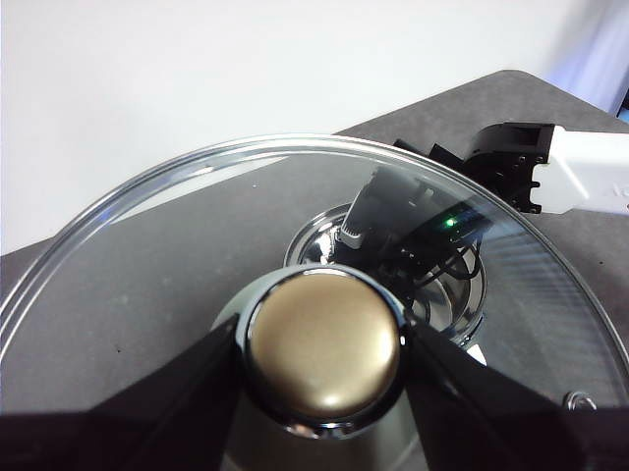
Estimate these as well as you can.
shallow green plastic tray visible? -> no
What distance separates pixel [481, 84] from pixel [386, 380]? Give it in centimeters. -> The vector from pixel [481, 84] to pixel [386, 380] has a length of 115.9 cm.
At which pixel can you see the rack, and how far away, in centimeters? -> I can't tell, because I don't see any rack.
